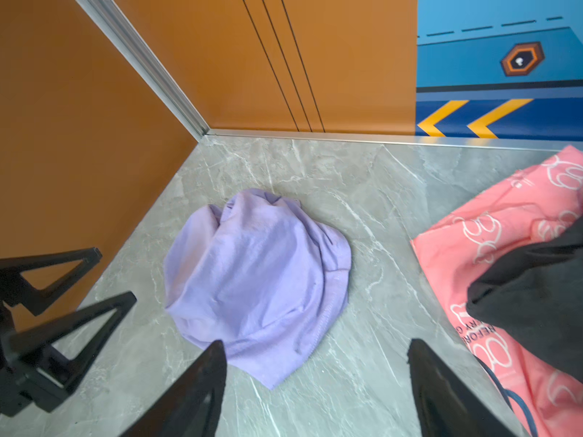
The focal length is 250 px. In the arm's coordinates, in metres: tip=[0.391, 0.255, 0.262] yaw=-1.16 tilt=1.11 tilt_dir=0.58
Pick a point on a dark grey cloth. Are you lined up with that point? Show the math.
Dark grey cloth: at (579, 295)
Spot straight below the gripper: (381, 381)
Gap right in the picture ≈ 0.170 m
Gap up in the picture ≈ 0.046 m
Picture right, in the arm's axes = (cos(yaw), sin(yaw)) = (cos(-1.16), sin(-1.16)) = (0.399, -0.917)
Picture up, in the arm's axes = (-sin(yaw), cos(yaw)) = (0.917, 0.399)
Move = gap right × picture right + gap up × picture up = 0.170 × (0.399, -0.917) + 0.046 × (0.917, 0.399) = (0.110, -0.138) m
Goal = tip + move = (0.391, 0.255) + (0.110, -0.138) = (0.501, 0.117) m
Length of the move = √(0.110² + (-0.138)²) = 0.176 m
Lined up (within 0.02 m)? 0.176 ≥ 0.02, so no
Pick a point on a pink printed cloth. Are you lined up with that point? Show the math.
Pink printed cloth: at (525, 210)
Spot straight below the gripper: (381, 381)
Gap right in the picture ≈ 0.200 m
Gap up in the picture ≈ 0.156 m
Picture right, in the arm's axes = (cos(yaw), sin(yaw)) = (cos(-1.16), sin(-1.16)) = (0.399, -0.917)
Picture up, in the arm's axes = (-sin(yaw), cos(yaw)) = (0.917, 0.399)
Move = gap right × picture right + gap up × picture up = 0.200 × (0.399, -0.917) + 0.156 × (0.917, 0.399) = (0.223, -0.121) m
Goal = tip + move = (0.391, 0.255) + (0.223, -0.121) = (0.614, 0.134) m
Length of the move = √(0.223² + (-0.121)²) = 0.254 m
Lined up (within 0.02 m)? 0.254 ≥ 0.02, so no
